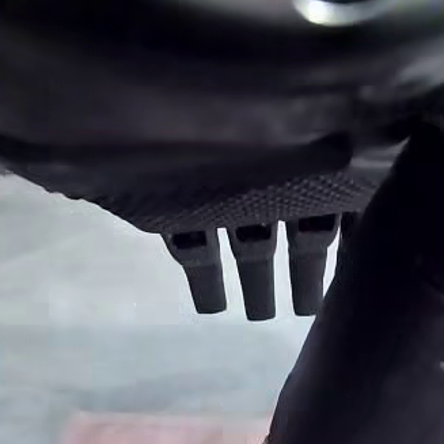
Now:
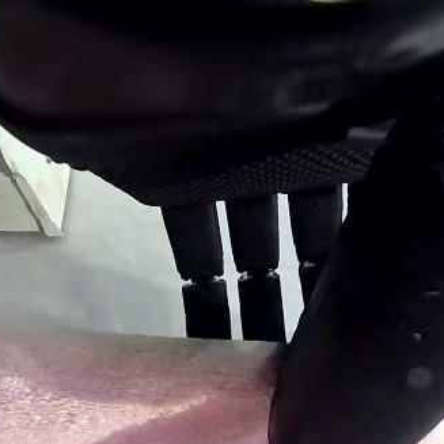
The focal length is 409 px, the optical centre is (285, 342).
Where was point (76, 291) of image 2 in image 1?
hidden
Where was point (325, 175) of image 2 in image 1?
on the gripper
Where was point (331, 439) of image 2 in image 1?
on the gripper
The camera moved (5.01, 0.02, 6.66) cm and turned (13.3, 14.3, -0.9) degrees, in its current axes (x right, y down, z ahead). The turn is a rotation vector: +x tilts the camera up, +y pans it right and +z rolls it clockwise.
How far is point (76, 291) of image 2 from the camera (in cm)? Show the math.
In image 1: hidden, so can't triangulate
Depth ≈ 23.0 cm
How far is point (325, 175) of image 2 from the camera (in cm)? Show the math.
In image 1: it moves with the camera, so can't triangulate
Depth ≈ 7.6 cm
